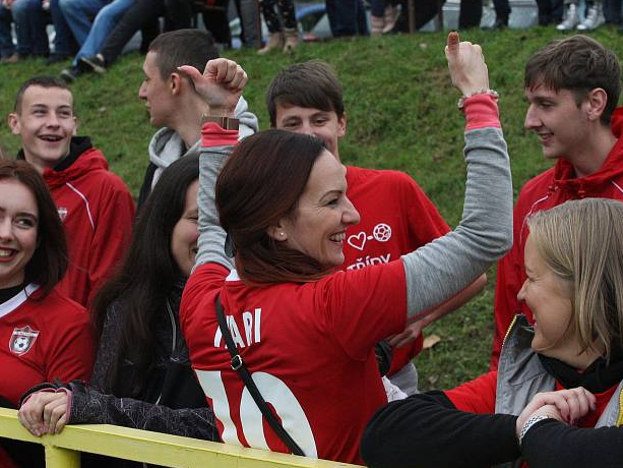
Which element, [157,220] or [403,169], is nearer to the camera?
[157,220]

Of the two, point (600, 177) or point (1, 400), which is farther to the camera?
point (600, 177)

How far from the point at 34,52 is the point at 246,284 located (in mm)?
23961

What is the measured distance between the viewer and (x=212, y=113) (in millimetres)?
6372

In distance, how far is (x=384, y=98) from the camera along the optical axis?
19.7m

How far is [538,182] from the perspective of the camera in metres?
8.73

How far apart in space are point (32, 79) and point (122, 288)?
415 cm

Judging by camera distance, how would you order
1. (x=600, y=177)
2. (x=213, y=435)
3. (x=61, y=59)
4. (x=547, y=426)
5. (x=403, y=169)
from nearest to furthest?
(x=547, y=426), (x=213, y=435), (x=600, y=177), (x=403, y=169), (x=61, y=59)

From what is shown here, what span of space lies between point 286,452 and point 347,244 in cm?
296

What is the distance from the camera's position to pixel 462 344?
1345 cm

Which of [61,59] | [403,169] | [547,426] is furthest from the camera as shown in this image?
[61,59]

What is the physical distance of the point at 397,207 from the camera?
8.31m

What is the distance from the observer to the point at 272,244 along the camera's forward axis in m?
5.22

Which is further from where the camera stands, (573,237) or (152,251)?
(152,251)

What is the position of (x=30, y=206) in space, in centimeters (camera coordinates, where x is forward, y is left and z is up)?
(769, 100, 10)

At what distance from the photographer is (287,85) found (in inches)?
348

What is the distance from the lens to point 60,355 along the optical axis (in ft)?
23.5

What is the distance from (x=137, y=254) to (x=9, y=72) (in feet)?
67.3

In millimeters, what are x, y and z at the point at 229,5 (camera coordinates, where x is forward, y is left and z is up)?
(26844, 1019, 2825)

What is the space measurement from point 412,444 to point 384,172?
3.69m

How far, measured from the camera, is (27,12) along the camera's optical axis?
93.2 ft

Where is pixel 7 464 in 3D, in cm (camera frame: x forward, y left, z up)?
(705, 99, -75)

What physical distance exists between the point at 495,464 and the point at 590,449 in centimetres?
48
